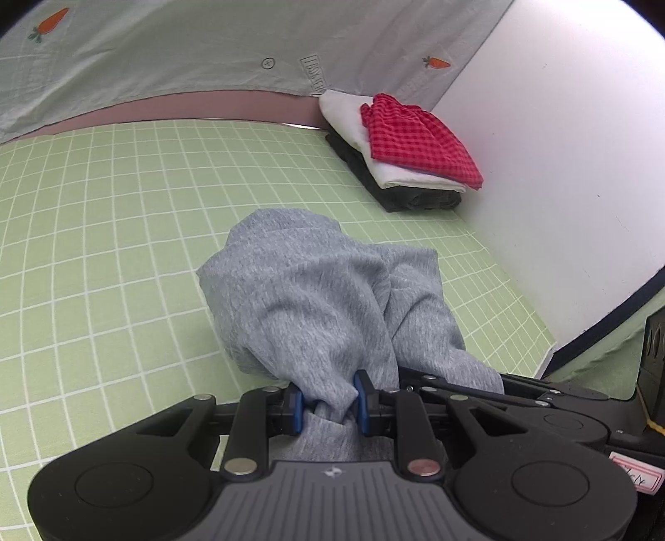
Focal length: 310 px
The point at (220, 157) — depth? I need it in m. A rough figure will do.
0.42 m or so.
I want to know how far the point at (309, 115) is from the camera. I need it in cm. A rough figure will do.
Approximately 60 cm.
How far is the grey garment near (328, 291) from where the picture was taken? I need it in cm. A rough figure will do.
14 cm from the camera.
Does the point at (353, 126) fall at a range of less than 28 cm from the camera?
No
